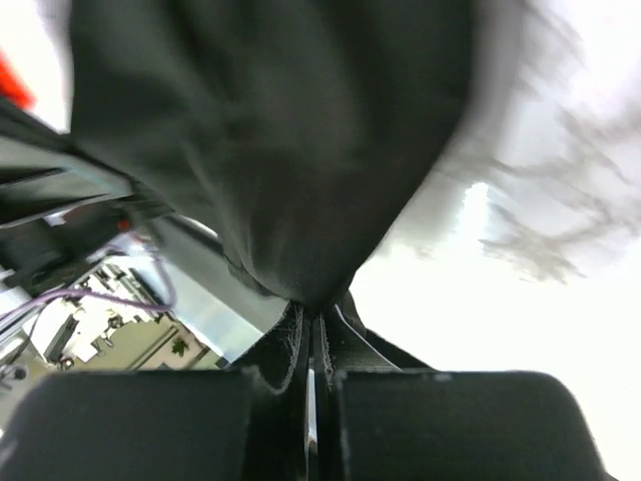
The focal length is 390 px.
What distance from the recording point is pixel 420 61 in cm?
10.4

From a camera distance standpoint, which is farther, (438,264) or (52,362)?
(52,362)

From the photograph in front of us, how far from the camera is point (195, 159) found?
0.20 m

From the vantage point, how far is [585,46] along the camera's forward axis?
3.09 inches

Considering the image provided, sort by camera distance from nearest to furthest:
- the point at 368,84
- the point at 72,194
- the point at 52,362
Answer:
the point at 368,84
the point at 72,194
the point at 52,362

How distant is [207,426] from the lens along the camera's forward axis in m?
0.03

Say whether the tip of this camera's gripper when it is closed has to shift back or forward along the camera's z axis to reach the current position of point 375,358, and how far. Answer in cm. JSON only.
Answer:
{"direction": "back", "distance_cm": 6.7}

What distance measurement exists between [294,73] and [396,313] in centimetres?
13.1

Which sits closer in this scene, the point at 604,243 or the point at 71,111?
the point at 604,243

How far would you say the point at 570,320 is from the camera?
0.424 feet

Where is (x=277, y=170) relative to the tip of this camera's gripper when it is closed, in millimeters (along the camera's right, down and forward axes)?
(-16, -51, 22)

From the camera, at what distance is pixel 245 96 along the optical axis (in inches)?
6.26

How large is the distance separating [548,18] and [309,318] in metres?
0.09

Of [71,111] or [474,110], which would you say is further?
[71,111]

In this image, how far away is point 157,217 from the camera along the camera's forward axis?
425 millimetres

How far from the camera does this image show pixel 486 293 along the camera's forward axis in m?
0.15

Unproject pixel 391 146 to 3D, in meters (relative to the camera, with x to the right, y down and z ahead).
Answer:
(0.023, -0.031, 0.127)

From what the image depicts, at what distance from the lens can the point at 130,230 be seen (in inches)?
20.37

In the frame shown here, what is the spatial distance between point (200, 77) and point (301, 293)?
106 millimetres

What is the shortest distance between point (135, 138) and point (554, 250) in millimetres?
209

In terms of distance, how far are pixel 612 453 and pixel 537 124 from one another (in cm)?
15.1

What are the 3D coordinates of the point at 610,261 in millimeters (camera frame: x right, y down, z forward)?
(80, 5, 106)

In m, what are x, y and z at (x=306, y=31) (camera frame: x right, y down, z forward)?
(-0.004, -0.065, 0.120)

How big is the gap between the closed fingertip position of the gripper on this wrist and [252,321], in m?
0.29

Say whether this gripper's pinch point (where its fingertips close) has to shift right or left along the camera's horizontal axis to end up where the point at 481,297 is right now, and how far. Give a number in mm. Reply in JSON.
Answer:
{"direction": "right", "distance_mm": 65}

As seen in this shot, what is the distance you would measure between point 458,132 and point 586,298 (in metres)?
0.07

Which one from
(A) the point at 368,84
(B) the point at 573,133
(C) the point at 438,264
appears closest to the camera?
(B) the point at 573,133
